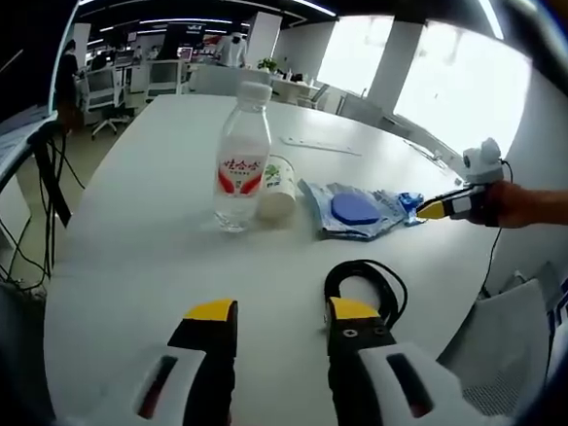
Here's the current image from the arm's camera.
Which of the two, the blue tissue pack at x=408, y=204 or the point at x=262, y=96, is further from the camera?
The blue tissue pack at x=408, y=204 lies farther out.

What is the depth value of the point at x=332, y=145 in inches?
The point at x=332, y=145 sits about 25.1 in away.

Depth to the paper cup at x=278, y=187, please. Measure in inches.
Maybe 10.3 in.

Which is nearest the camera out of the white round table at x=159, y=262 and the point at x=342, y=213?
The white round table at x=159, y=262 is in front.

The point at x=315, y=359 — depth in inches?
About 6.2 in.

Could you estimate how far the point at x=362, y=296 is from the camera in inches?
8.9 in.

